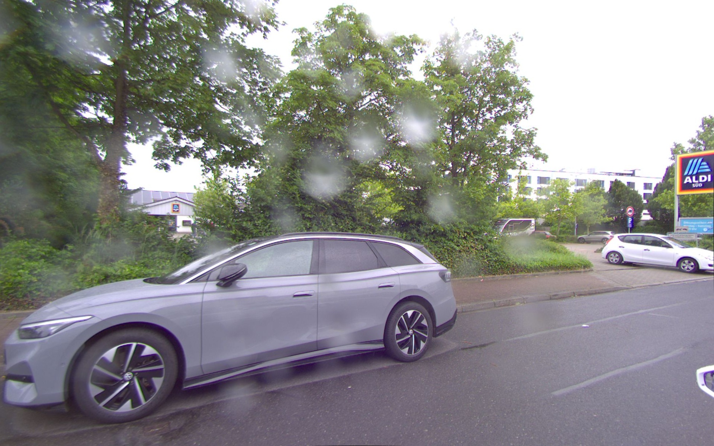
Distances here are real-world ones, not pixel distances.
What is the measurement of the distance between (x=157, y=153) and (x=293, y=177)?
6327mm

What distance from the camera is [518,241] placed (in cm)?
1495

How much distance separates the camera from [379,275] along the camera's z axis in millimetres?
4334

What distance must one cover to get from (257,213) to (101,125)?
574 cm

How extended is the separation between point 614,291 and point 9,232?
14.0 metres

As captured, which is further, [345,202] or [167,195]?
[167,195]

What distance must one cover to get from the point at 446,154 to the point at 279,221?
7.70 metres

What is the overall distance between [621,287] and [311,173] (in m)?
9.09

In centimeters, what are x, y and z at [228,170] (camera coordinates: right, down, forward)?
(-286, -115, 796)

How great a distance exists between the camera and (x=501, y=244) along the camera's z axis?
12.1m

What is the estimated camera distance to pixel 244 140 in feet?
32.0

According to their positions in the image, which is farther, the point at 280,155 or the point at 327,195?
the point at 280,155

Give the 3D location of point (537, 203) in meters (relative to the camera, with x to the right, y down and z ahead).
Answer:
(21.03, -2.57, 43.19)

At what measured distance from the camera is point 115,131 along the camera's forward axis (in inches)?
344

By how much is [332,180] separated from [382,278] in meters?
4.81

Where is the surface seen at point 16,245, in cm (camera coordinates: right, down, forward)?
(-629, 35, 670)

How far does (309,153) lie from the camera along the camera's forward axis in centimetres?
977

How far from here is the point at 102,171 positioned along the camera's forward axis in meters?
8.62

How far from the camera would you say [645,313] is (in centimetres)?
689

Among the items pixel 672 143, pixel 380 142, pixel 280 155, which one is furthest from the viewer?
pixel 672 143

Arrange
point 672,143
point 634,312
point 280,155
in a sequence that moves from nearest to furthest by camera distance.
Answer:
point 634,312, point 280,155, point 672,143

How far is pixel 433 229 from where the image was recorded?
11.0 m

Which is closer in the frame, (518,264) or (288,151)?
(288,151)
